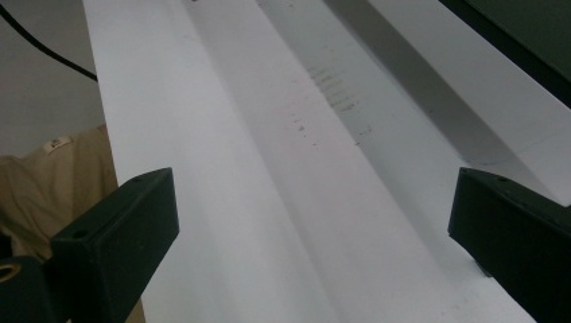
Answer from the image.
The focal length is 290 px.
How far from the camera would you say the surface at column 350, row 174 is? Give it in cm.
24.8 cm
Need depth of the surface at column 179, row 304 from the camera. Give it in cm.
20.5 cm
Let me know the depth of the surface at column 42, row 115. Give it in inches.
40.4 in
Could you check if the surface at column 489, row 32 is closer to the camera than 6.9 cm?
no
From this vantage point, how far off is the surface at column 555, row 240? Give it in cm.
6.3 cm
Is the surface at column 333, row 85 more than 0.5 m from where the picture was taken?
no
